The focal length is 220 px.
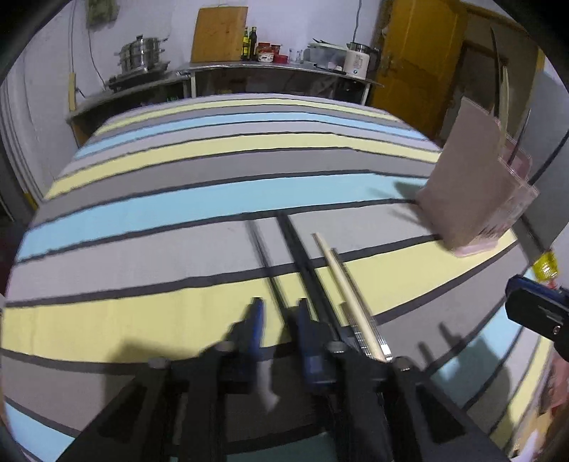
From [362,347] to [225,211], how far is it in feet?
0.47

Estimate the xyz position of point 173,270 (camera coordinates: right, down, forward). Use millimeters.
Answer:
(-74, 15, 137)

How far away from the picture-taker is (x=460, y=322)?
0.13 m

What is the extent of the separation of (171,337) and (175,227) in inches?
3.41

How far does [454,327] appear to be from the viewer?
0.13 m

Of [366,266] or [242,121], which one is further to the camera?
[242,121]

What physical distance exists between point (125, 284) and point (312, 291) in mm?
131

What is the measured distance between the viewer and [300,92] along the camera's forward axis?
4.106 ft

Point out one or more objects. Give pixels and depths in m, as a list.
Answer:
- dark chopsticks (306, 263): 0.152 m
- pale chopstick (352, 302): 0.136 m

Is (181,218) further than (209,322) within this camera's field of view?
Yes

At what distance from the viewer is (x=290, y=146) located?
0.25 metres

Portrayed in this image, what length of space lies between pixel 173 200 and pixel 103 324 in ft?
0.40

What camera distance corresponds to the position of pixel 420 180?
0.848 feet

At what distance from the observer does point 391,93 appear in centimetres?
111.9

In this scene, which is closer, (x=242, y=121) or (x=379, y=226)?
(x=379, y=226)

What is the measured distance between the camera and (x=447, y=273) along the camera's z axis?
0.16m

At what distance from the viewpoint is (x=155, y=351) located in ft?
0.34

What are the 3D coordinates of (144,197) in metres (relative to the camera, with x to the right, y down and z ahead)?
(-0.131, -0.049, 0.175)
